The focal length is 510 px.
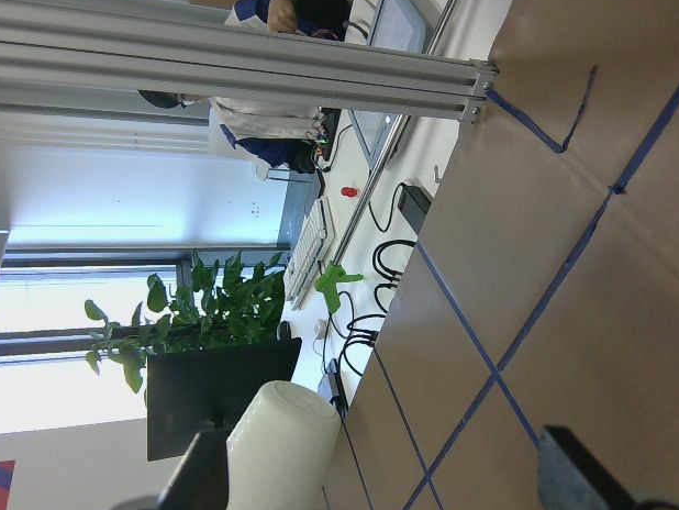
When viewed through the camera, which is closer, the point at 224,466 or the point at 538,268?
the point at 224,466

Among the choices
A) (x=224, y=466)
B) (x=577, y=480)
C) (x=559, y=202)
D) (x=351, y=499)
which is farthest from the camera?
(x=351, y=499)

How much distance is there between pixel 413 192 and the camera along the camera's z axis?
873 millimetres

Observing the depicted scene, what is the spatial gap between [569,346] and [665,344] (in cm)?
9.8

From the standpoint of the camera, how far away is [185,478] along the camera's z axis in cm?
11.8

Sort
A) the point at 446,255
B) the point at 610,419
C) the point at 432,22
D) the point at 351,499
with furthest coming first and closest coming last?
the point at 351,499, the point at 432,22, the point at 446,255, the point at 610,419

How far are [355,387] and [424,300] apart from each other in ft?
1.492

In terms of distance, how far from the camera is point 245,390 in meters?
1.168

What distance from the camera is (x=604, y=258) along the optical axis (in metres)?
0.447

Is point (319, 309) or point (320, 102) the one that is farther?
point (319, 309)

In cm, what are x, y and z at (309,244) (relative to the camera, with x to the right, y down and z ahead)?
(-8.2, -2.8, 139.1)

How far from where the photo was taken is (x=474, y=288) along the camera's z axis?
2.045 feet

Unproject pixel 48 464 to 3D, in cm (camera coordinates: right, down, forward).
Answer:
(-135.6, 97.7, 237.6)

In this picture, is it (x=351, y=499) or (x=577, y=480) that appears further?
(x=351, y=499)

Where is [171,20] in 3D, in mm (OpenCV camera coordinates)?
(-150, -210, 458)

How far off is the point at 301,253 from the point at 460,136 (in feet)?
2.874

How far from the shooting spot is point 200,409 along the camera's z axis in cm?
116.5

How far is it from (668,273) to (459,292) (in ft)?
0.918

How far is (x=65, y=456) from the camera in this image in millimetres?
2424

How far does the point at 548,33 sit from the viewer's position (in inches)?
19.73

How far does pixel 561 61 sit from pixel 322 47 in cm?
23.0

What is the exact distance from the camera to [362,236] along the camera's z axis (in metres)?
1.123

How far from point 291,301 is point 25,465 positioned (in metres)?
1.703
